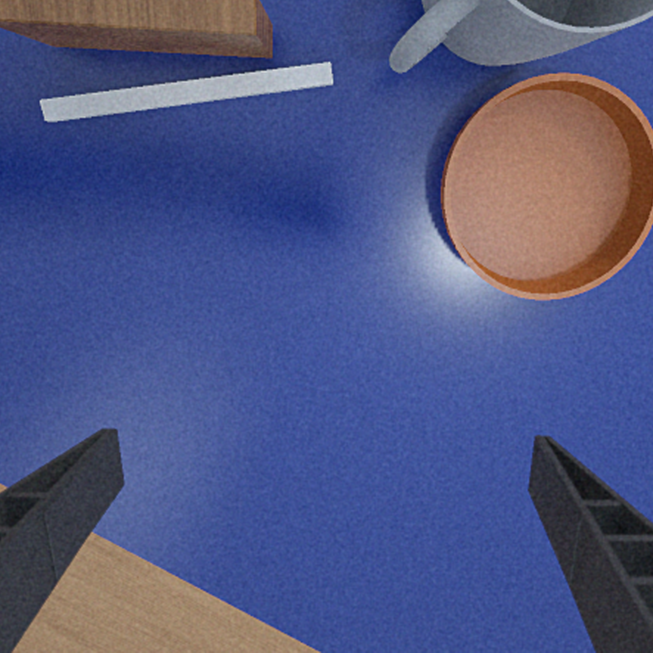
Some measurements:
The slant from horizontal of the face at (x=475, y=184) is 0 degrees.
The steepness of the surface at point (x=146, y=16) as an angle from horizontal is 0 degrees.
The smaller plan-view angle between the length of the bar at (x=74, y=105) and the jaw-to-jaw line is 9 degrees.
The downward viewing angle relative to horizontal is 72 degrees.
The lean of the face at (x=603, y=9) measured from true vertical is 3 degrees.
